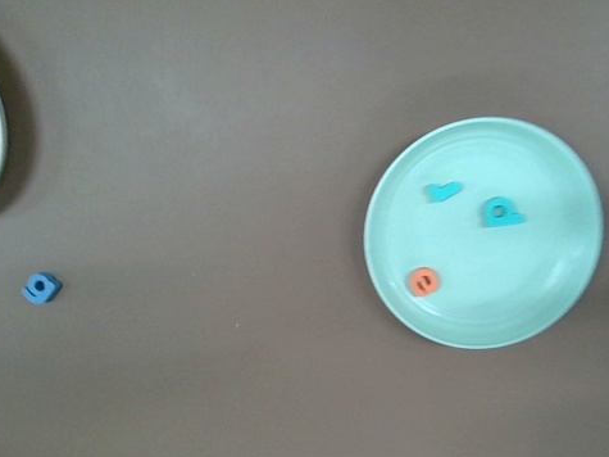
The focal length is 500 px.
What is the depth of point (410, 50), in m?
0.399
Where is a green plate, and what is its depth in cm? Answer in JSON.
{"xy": [548, 290], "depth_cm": 44.2}
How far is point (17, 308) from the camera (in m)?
0.492
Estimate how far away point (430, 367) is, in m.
0.485
